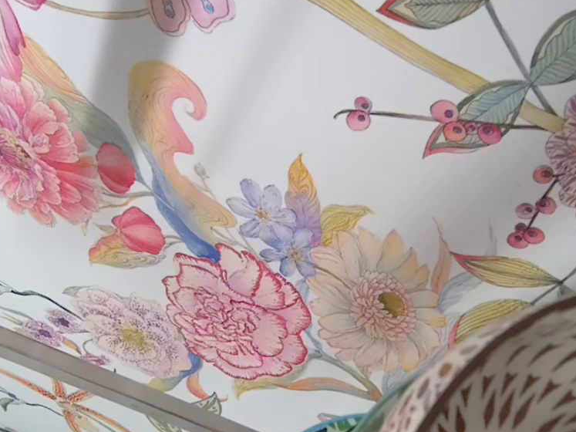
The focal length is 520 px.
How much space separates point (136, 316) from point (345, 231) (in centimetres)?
23.0

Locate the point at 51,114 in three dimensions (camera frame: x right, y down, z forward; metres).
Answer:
(-0.144, -0.056, 0.352)

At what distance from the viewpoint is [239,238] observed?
1.230 ft

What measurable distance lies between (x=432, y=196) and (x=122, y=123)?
19.4cm

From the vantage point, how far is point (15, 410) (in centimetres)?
67.1

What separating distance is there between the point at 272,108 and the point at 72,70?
0.389 feet

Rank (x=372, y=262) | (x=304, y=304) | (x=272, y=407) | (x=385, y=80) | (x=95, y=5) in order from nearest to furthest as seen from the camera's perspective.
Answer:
1. (x=385, y=80)
2. (x=95, y=5)
3. (x=372, y=262)
4. (x=304, y=304)
5. (x=272, y=407)

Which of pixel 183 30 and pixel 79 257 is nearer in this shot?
pixel 183 30

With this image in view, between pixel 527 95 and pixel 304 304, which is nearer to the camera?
pixel 527 95

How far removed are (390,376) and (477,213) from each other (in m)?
0.17

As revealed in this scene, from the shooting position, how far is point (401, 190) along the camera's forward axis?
0.31m

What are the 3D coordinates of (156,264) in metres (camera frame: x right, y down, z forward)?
(-0.100, 0.037, 0.418)

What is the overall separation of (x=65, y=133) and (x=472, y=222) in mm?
262

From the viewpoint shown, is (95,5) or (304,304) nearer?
(95,5)

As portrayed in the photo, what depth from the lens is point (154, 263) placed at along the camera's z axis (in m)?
0.42

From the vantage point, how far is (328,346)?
415mm

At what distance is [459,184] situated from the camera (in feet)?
0.95

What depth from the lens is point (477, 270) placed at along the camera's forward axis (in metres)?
0.32

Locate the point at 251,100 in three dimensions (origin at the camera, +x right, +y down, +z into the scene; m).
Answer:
(-0.018, -0.059, 0.303)

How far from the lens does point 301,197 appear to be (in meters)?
0.33

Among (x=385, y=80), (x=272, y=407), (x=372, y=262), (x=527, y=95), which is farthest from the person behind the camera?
(x=272, y=407)

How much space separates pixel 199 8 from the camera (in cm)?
28.0

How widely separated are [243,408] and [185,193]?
10.15 inches
